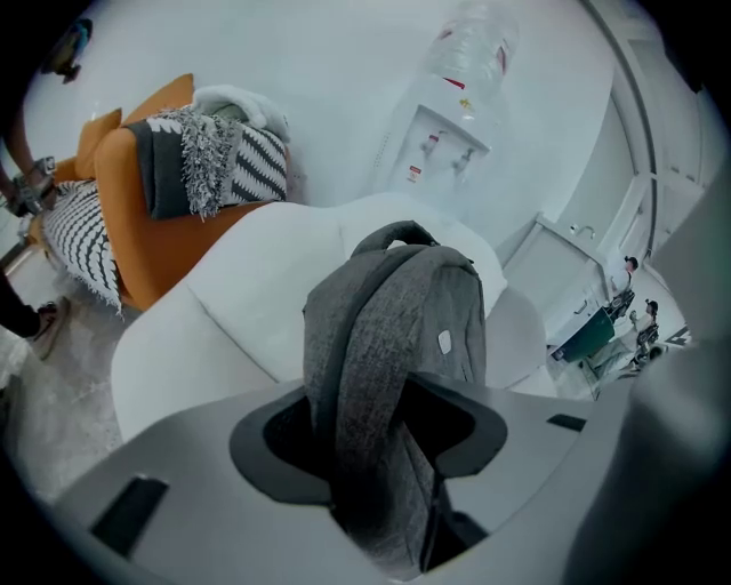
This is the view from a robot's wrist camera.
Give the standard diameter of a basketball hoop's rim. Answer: A standard basketball rim is 18 inches (about 46 cm) in diameter.
From the camera, how far is point <307, 218>, in inches? Answer: 10.0
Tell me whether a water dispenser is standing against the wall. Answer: Yes, a white water dispenser stands against the wall.
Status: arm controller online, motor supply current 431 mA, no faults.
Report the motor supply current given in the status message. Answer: The motor supply current is 431 mA.
Distance from point <307, 218> to point <483, 266>, in inches? Answer: 15.7
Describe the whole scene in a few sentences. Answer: This is a wide, fisheye view of a bright room with white walls. Orange seating draped with patterned fabric is on the left, and a white water dispenser and a white cabinet are further right. Parts of people can be seen at the edges, and a gripper is in the foreground with a bag.
How far from the camera would you say the point at <367, 389> is, in inches? Answer: 2.7
please estimate depth for point <497, 202>
I need it in inches. Answer: 28.3
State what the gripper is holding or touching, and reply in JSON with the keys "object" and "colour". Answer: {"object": "backpack", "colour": "grey"}
